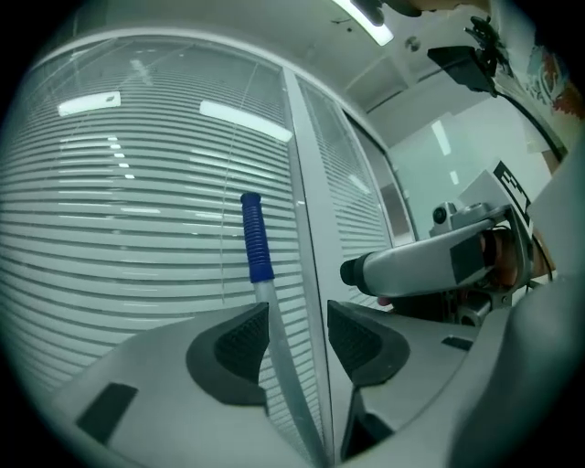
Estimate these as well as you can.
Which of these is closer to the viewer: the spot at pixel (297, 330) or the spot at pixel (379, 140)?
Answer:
the spot at pixel (297, 330)
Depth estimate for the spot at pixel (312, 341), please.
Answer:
229 millimetres
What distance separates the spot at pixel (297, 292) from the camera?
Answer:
245 millimetres
